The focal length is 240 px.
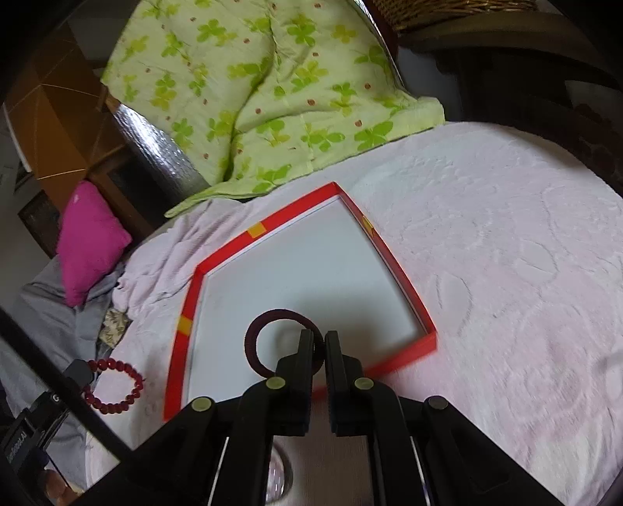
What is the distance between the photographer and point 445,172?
283 millimetres

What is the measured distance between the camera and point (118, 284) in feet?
1.786

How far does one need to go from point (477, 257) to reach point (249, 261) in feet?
0.914

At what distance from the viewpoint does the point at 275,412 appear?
7.1 cm

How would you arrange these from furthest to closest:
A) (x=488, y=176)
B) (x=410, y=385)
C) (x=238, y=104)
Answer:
(x=238, y=104) > (x=488, y=176) > (x=410, y=385)

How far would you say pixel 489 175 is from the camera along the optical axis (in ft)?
0.783

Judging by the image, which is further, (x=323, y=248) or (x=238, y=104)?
(x=238, y=104)

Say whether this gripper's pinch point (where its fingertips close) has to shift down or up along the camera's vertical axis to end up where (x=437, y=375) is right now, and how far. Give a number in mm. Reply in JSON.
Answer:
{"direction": "down", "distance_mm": 34}

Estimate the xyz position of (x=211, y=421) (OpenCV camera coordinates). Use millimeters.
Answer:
(-33, 47, 60)

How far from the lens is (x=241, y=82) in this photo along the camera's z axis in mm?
513

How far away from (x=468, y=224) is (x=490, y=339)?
128 mm

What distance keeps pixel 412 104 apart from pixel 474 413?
2.078ft

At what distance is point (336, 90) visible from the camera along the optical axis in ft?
1.639

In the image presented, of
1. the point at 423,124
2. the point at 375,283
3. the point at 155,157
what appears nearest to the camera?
the point at 375,283

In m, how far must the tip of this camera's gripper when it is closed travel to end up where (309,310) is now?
0.094

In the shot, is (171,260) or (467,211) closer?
(467,211)

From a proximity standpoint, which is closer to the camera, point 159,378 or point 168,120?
point 159,378

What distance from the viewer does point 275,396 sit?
0.242 ft

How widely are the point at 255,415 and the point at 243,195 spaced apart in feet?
1.824

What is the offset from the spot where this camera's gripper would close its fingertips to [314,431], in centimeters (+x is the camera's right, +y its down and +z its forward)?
(-0.2, 8.1, 2.2)

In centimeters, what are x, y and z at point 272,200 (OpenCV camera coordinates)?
(-8.8, -15.0, 47.0)

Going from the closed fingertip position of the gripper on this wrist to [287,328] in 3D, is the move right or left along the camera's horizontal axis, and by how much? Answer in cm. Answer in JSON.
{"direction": "left", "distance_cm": 2.8}

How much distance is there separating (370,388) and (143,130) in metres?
1.092

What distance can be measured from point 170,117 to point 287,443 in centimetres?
93.2

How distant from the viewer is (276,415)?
0.230 ft

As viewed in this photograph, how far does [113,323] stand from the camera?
1.587 ft

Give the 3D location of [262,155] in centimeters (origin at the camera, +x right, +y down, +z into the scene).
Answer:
(-14.9, -33.1, 60.0)
